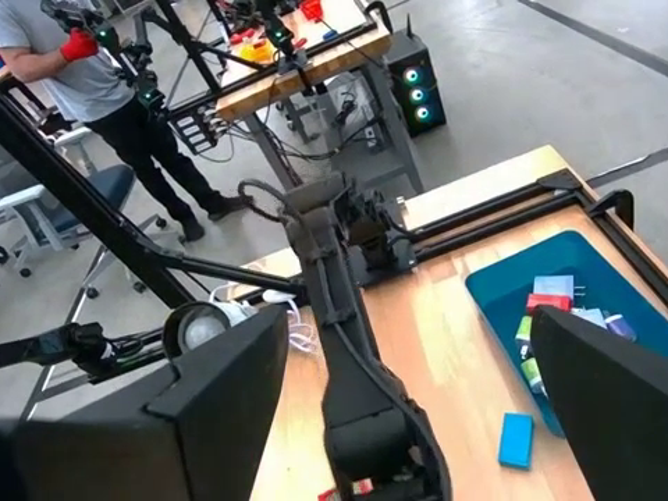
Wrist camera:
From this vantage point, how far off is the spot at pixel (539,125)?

Its depth is about 7.7 feet.

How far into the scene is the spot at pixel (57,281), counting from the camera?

Its depth is about 10.9 feet.

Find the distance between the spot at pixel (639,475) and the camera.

It's 0.2 feet away.

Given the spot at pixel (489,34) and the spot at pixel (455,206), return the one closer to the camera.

Should be the spot at pixel (455,206).

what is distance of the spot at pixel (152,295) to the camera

Around 9.0 feet.

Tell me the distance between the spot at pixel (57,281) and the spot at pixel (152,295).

Just about 3.5 feet.

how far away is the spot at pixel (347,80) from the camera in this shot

It's about 10.1 feet away.

